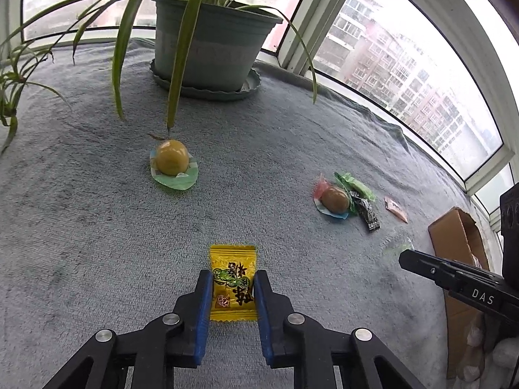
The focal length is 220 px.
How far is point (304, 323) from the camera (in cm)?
7.5
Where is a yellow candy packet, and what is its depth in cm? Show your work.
Position in the image: (234, 261)
Endpoints: (233, 244), (233, 321)
Size in the image = 321 − 244 = 77 px
True size ≈ 4.5 cm
Depth = focal length × true size ÷ size in the image = 220 × 4.5 ÷ 77 = 12.9 cm
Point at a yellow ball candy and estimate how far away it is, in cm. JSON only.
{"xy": [172, 156], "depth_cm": 15.9}
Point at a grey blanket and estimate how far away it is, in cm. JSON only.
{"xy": [93, 232], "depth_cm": 12.9}
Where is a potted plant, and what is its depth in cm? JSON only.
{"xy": [212, 47], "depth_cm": 17.5}
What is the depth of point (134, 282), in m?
0.123
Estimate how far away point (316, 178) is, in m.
0.216
